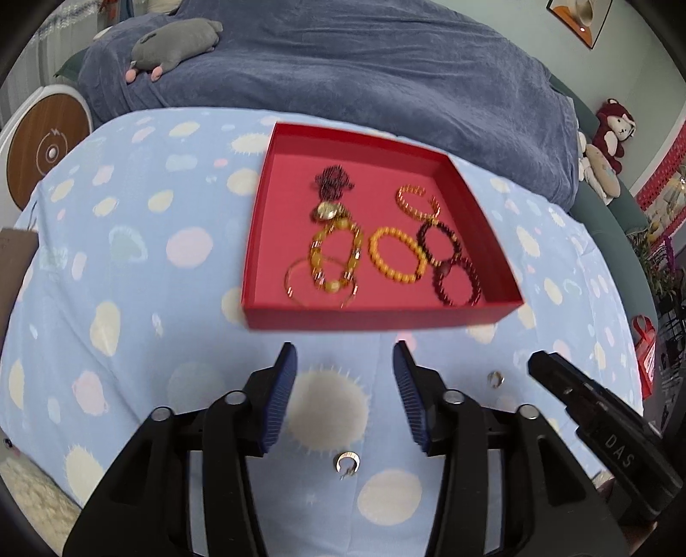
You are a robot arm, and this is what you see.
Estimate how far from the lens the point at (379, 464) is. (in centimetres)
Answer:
Roughly 15.7 cm.
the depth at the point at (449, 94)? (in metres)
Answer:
Depth: 0.872 m.
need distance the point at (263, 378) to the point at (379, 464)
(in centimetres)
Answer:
Around 13.1 cm, point to point.
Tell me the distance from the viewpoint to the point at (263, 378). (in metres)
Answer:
It's about 0.091 m away.
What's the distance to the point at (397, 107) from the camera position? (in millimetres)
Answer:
The depth is 712 mm.
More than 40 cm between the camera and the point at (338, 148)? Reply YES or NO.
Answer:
NO.
